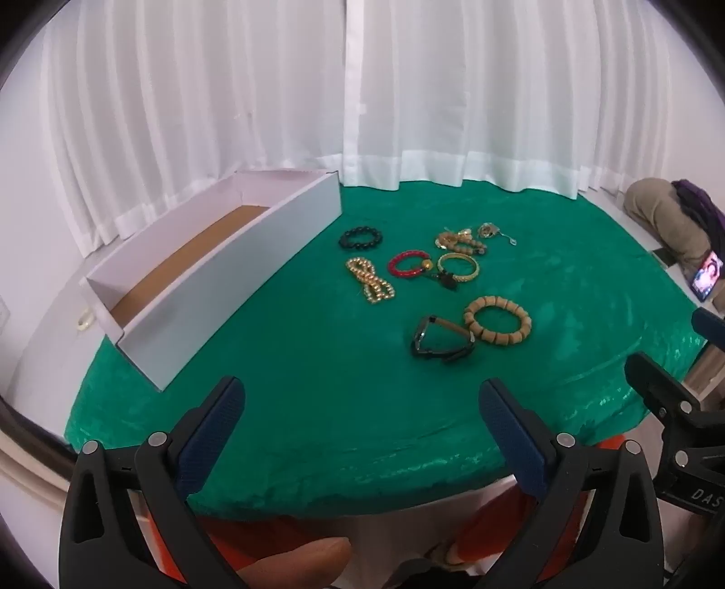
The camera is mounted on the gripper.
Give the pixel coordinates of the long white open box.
(218, 290)
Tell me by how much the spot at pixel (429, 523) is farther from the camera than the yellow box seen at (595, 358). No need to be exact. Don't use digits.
Not in view.
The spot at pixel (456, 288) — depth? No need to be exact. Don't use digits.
Thirty-eight centimetres.
